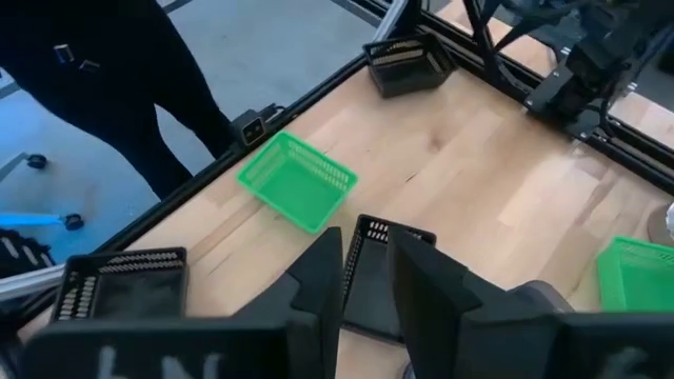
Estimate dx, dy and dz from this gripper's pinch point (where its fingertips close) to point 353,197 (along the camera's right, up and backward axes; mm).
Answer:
(19, 6, -457)

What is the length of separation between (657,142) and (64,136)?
1997mm

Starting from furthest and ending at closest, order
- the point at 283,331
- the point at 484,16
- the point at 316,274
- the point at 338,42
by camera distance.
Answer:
the point at 338,42
the point at 484,16
the point at 316,274
the point at 283,331

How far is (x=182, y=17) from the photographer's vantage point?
2.11 m

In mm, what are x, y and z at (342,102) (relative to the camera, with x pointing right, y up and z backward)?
(14, 170, -667)

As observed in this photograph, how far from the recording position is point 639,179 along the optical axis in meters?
0.58

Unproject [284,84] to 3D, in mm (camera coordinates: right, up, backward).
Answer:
(-273, 564, -1829)

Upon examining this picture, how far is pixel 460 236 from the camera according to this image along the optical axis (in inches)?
21.03

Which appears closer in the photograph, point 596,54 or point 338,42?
point 596,54

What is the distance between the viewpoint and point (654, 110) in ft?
2.12

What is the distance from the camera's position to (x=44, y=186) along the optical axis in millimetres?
1376

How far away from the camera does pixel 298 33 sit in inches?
80.26

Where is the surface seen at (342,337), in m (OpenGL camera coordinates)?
(0.010, -0.199, -0.458)

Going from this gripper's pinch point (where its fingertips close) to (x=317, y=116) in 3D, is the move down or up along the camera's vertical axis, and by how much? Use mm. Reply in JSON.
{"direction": "up", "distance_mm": 158}

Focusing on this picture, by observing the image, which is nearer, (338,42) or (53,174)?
(53,174)

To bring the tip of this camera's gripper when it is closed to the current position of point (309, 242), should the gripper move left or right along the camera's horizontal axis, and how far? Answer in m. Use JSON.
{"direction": "left", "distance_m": 0.051}

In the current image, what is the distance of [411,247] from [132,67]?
0.84 metres

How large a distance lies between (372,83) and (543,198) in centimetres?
38.0

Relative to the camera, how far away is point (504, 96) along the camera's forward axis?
676 millimetres

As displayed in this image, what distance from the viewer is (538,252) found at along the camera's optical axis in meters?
0.52

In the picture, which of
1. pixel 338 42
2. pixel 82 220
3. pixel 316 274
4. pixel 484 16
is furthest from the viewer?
pixel 338 42

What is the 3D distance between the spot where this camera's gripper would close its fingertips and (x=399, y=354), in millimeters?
401

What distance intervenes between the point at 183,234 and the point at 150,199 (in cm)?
96.9

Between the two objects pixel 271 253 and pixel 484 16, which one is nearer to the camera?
pixel 271 253

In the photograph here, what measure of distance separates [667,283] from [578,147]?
24.9 centimetres

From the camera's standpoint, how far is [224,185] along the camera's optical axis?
571mm

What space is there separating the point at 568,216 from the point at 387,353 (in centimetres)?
37.1
